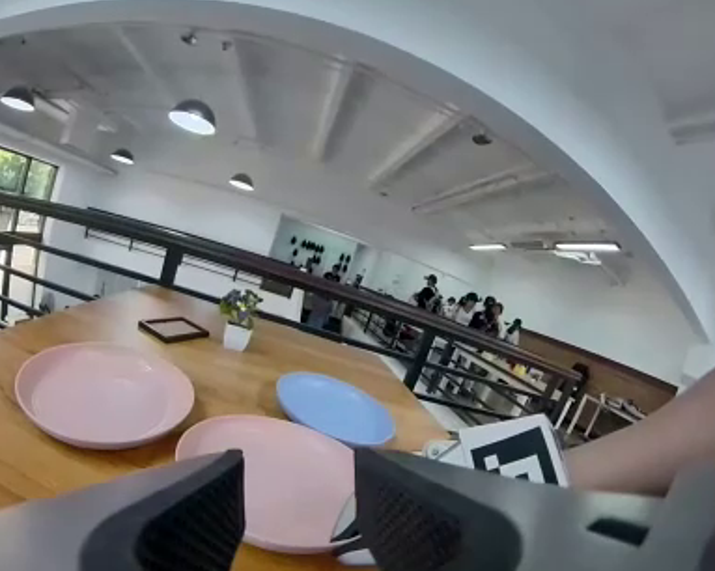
How far does the camera sit from pixel (361, 250)?
(a) 6.21 meters
(b) 3.27 meters
Answer: a
What distance separates pixel (114, 385) from pixel (361, 250)?
(a) 1.80 meters
(b) 5.99 meters
(c) 10.95 meters
(d) 3.28 meters
Answer: b
Guess how far pixel (295, 172) is from the lens.
(a) 1.28 meters
(b) 2.09 meters
(c) 3.40 meters
(d) 5.54 meters
Answer: d
